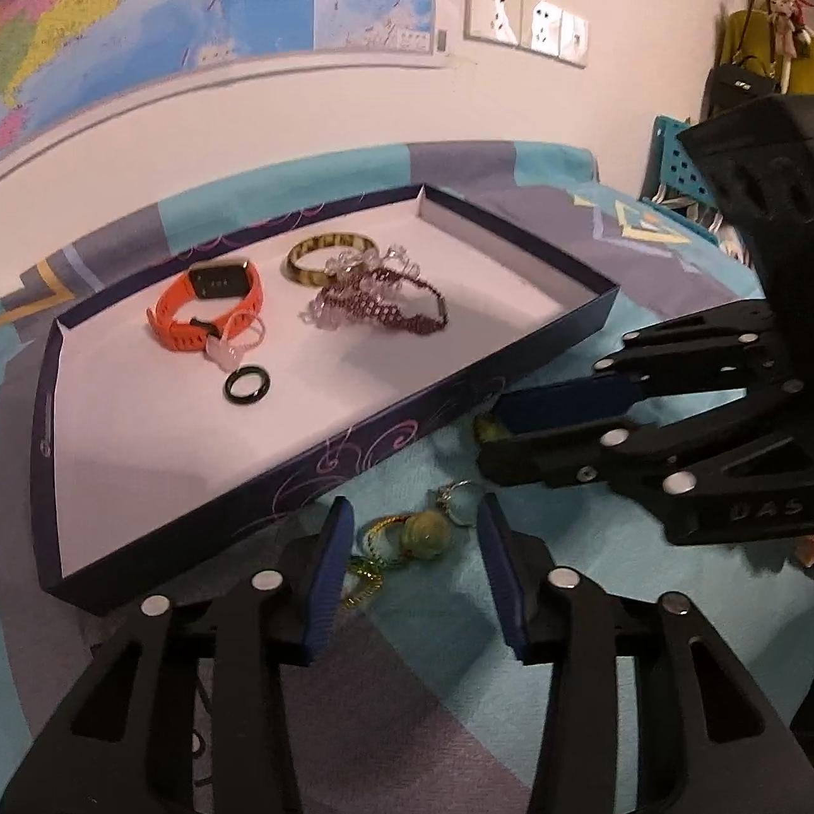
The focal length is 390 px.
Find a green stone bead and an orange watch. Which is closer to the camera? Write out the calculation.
Green stone bead: pixel (426, 536), depth ≈ 12.3 cm
Orange watch: pixel (219, 280), depth ≈ 20.4 cm
Depths: 12.3 < 20.4
Answer: green stone bead
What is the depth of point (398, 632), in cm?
10.8
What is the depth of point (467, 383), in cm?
14.8
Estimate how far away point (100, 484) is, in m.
0.127
